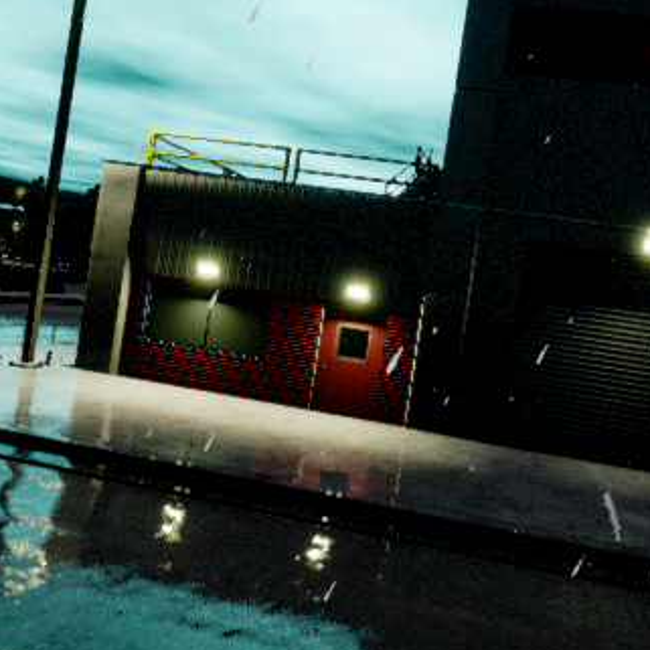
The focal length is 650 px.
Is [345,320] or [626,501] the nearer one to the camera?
[626,501]

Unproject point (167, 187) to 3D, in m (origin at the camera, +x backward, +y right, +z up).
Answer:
(-16.05, -3.50, 3.24)

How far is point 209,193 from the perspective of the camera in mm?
15691

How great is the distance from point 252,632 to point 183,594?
0.93 m

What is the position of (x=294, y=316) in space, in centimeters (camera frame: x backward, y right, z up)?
(-1503, -55, 20)

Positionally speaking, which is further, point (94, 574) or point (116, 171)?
point (116, 171)

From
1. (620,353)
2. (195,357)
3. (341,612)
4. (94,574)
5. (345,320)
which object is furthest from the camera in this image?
(195,357)

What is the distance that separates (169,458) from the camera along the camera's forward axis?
32.5 feet

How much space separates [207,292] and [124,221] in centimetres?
253

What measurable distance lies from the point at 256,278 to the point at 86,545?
28.2 ft

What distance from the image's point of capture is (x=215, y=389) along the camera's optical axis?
15.7 metres

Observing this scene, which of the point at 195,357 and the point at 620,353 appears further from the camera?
the point at 195,357

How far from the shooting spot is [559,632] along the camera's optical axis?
618 centimetres

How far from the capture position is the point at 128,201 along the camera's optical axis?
16140mm

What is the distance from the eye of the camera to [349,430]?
13.2 m

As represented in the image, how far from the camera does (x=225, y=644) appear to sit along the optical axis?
570cm

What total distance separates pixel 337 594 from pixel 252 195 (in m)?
10.5

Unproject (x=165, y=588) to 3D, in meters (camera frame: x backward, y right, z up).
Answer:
(-6.63, -1.43, -2.48)

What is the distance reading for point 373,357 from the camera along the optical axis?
1453cm

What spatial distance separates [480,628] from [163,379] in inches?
445

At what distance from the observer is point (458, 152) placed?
1351cm

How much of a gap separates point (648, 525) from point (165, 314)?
11.6 metres

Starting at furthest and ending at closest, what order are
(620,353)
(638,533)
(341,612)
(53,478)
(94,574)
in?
1. (620,353)
2. (53,478)
3. (638,533)
4. (94,574)
5. (341,612)
